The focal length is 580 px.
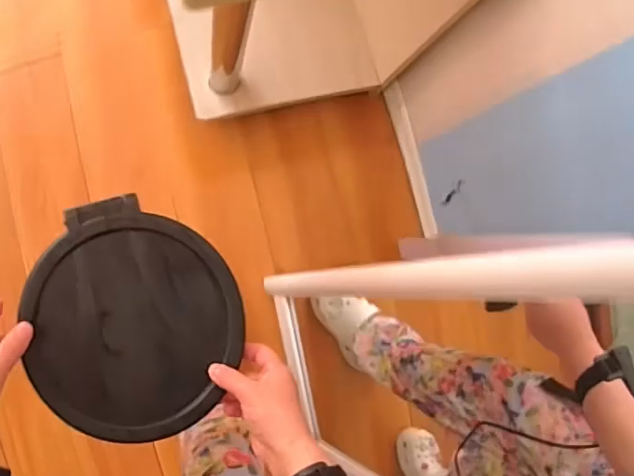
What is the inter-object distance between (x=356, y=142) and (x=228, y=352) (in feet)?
2.42

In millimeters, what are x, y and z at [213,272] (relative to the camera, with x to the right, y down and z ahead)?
(-105, 34, 576)

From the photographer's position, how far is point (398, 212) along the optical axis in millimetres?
1219

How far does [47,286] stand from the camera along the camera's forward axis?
1.669 feet

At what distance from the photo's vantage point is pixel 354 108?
3.973ft

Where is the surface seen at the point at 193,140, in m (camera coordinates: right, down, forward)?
(-0.242, -0.197, 1.116)

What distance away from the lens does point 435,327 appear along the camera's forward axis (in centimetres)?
127.4

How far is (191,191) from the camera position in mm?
1112

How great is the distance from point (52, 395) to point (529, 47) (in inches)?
28.25

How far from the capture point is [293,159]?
118.0 centimetres

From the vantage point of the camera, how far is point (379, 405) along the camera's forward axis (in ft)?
4.08

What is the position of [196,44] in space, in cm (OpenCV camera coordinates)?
(-22.5, -37.9, 105.5)

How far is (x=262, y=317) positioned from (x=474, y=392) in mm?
452

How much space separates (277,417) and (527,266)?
0.48 meters

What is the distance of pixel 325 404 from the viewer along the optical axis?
3.876 feet

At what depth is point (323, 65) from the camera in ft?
3.58
